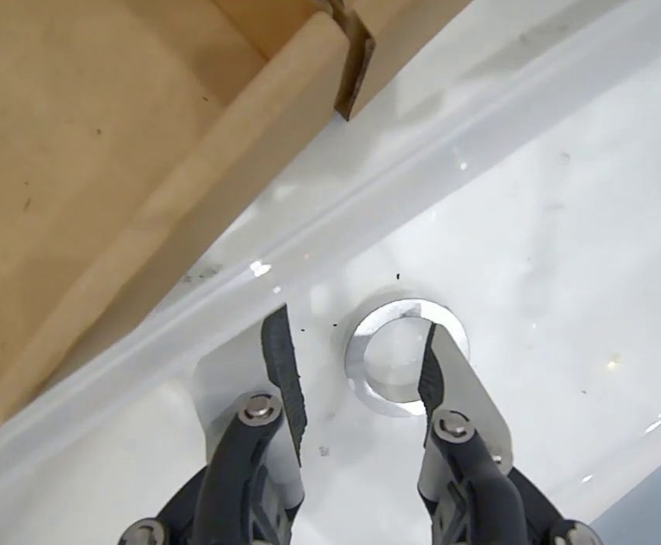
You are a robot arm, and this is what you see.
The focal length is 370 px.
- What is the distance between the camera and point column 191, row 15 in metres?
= 0.132
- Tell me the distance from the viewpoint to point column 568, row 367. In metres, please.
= 0.155
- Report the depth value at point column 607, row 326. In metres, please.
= 0.154
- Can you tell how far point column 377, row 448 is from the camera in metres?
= 0.154
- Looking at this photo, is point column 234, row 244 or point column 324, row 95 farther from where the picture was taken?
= point column 234, row 244
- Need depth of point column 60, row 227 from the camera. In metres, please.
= 0.139
